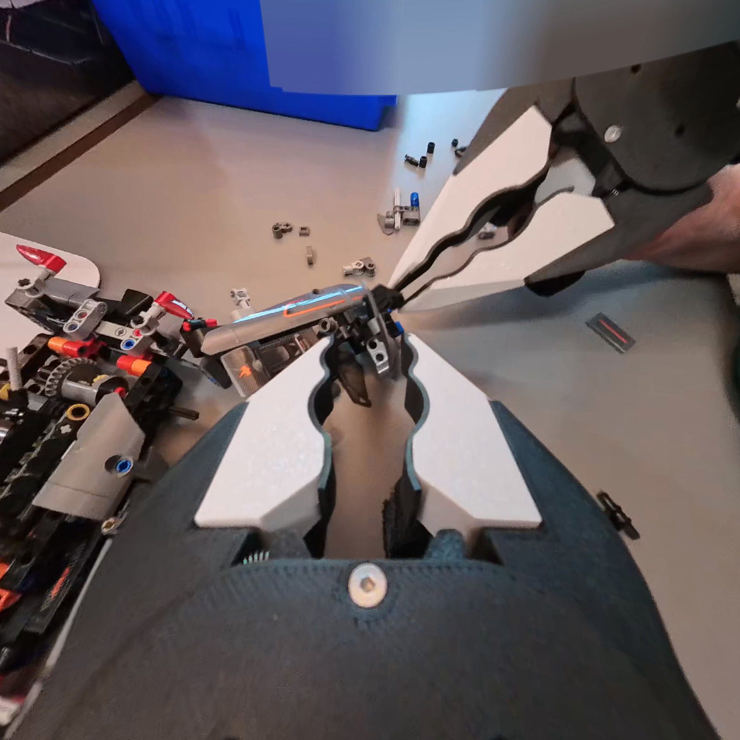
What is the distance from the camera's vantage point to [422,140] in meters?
0.336

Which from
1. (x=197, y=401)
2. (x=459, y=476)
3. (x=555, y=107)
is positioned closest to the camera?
(x=459, y=476)

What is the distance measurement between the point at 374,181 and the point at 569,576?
327 mm

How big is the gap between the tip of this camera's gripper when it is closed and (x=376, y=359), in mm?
22

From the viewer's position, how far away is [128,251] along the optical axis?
236 mm

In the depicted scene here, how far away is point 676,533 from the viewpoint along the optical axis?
16.8 centimetres

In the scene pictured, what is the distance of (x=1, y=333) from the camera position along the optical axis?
193 millimetres

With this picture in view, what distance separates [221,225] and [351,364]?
170 millimetres

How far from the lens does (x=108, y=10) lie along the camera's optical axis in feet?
0.932

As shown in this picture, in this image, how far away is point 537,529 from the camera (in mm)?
61

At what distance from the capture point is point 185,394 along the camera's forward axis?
187mm

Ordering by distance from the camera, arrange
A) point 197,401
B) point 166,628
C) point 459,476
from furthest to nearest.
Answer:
1. point 197,401
2. point 459,476
3. point 166,628

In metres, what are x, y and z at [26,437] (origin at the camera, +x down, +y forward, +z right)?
(0.030, 0.139, -0.153)

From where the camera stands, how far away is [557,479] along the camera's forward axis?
7.0 centimetres

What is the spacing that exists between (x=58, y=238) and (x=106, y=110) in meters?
0.194

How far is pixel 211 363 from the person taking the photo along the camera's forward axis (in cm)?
16.8

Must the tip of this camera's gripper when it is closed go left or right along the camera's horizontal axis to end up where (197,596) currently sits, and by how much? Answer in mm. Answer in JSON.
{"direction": "left", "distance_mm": 27}

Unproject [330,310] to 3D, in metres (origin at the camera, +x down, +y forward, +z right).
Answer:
(-0.033, 0.175, -0.022)

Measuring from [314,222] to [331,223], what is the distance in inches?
0.55

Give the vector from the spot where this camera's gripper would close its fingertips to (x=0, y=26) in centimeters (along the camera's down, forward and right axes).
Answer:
(-26.2, 9.9, -29.9)

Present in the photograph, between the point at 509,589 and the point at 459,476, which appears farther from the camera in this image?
the point at 459,476

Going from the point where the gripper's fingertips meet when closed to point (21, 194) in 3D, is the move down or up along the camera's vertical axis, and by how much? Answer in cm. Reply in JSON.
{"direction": "up", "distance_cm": 12.9}

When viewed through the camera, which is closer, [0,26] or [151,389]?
[151,389]

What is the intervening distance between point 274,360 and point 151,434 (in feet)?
0.268

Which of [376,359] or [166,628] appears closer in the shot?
[166,628]

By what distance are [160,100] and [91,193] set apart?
0.165 meters

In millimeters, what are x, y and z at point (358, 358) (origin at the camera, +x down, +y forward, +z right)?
(-8, 206, -8)
